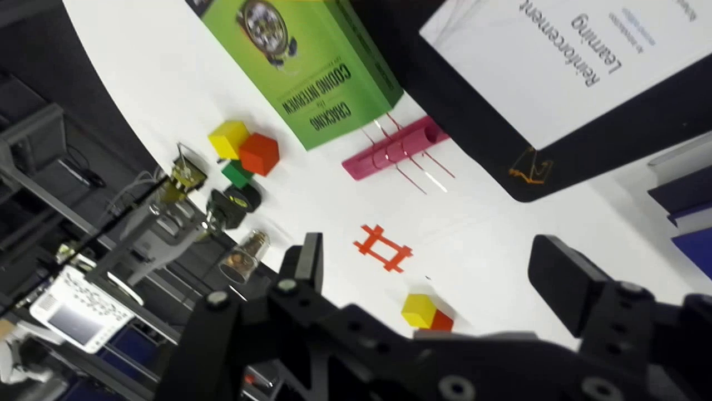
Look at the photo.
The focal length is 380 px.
**If the white book @ (557, 57) should be pushed toward the partly hidden red cube @ (258, 148), do the fingers go on its left or right side in the camera image? Return JSON.**
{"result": "right"}

**If each object's y is its pixel distance from the top edge of the image, which is farther from zero, the white book @ (557, 57) or the partly hidden red cube @ (258, 148)? Return JSON.**
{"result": "the partly hidden red cube"}

**Laying a cloth over one half of the frame, right or left, which half leaves the white book @ (557, 57) covered? Return JSON.**
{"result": "right"}

